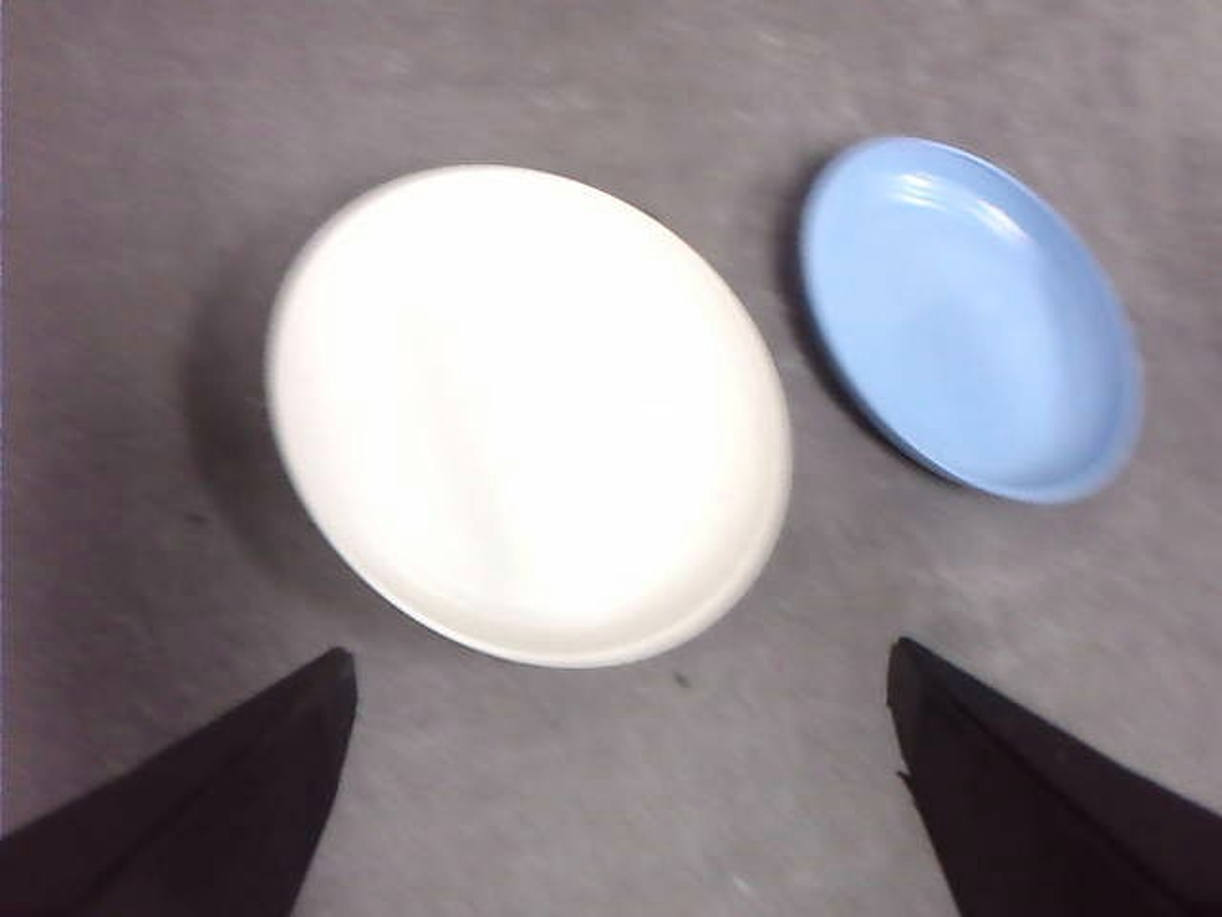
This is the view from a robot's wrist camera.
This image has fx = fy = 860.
Prompt: Determine whether the white plate located at <531, 425> is narrower than 35 cm. (yes/no)
Response: Yes.

Prompt: Looking at this photo, what's the depth of the white plate located at <531, 425>?
Response: 35.2 cm.

